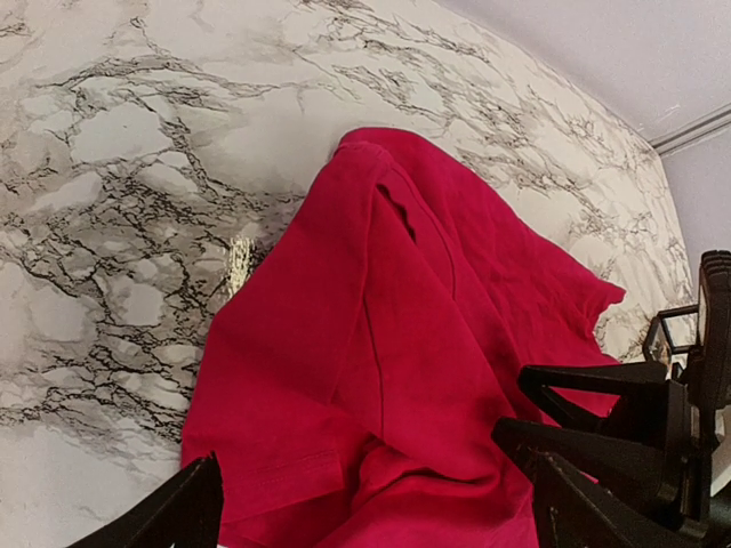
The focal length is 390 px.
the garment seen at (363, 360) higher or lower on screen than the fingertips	higher
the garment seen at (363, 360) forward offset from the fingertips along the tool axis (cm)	7
